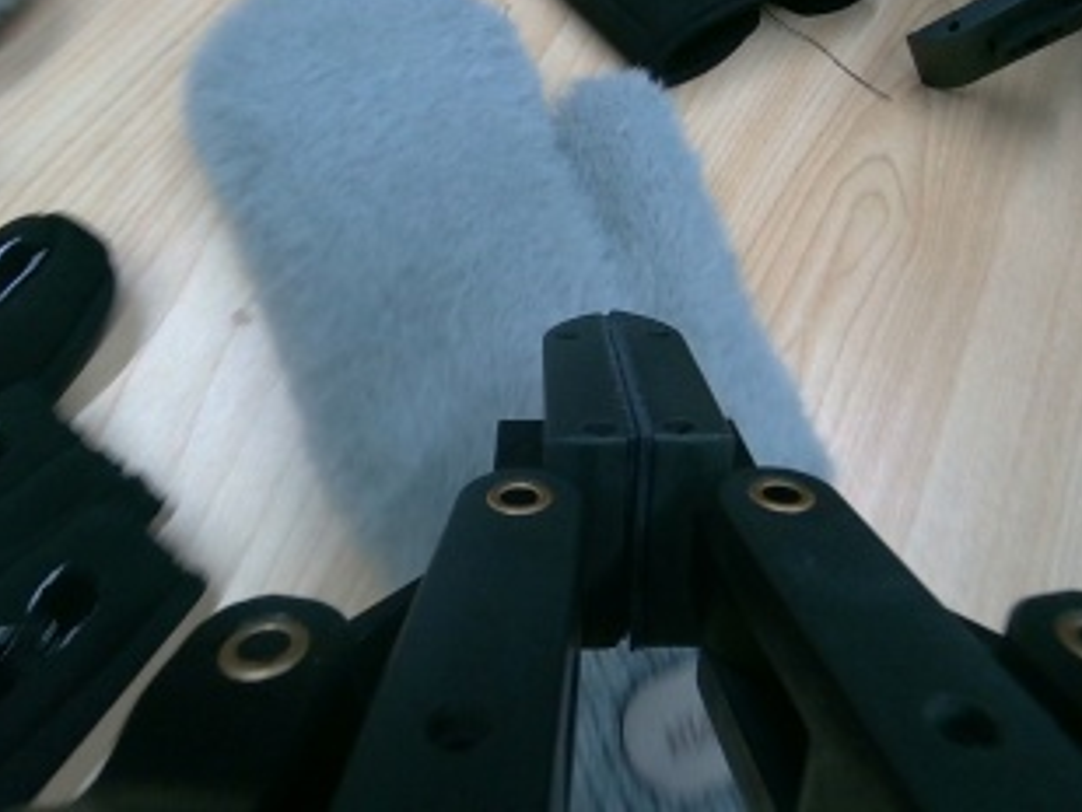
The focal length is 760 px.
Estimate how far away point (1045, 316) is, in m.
0.195
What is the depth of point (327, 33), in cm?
19.6
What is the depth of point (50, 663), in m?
0.126
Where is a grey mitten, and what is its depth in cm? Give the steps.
Location: (449, 222)
Edges: (275, 328), (695, 172)
Size in the image = sqrt((695 - 275)^2 + (328 - 172)^2) = 448 px
Real size: about 10.8 cm
Distance = focal length * real size / size in the image = 760 * 10.8 / 448 = 18.3 cm
